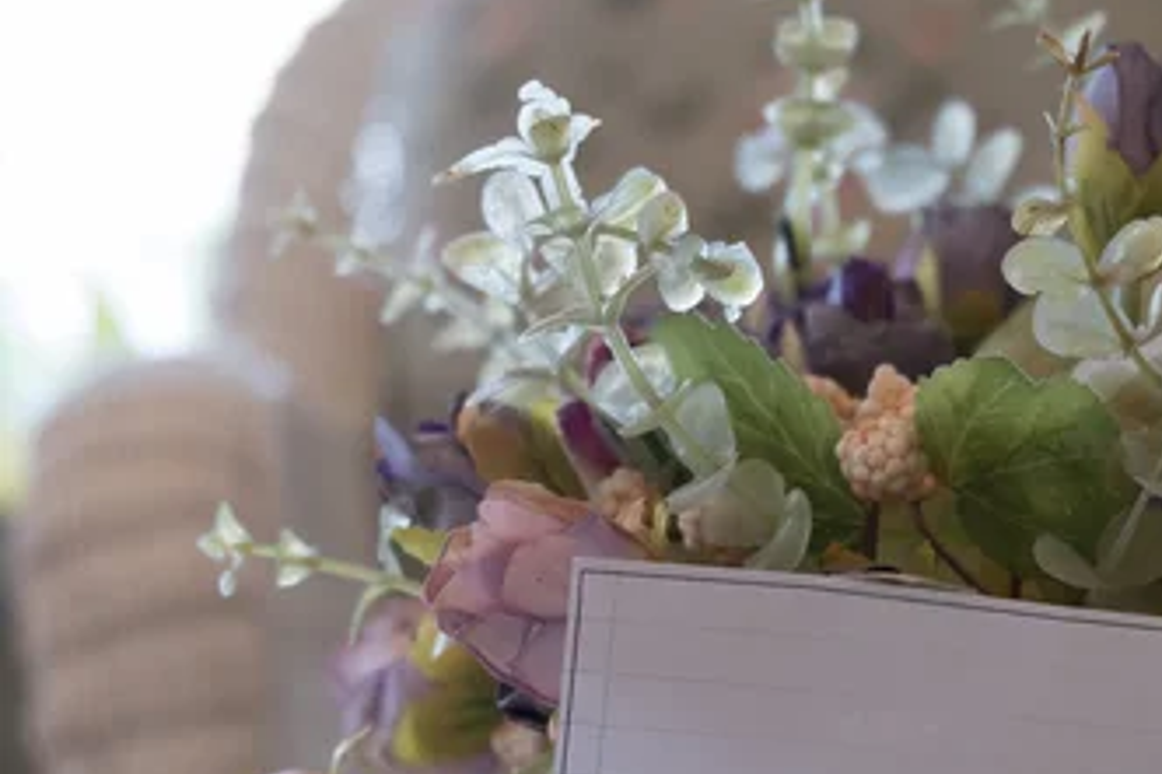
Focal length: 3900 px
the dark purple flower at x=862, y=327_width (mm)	32
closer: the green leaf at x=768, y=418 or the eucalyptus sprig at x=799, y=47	green leaf
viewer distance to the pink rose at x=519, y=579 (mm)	619
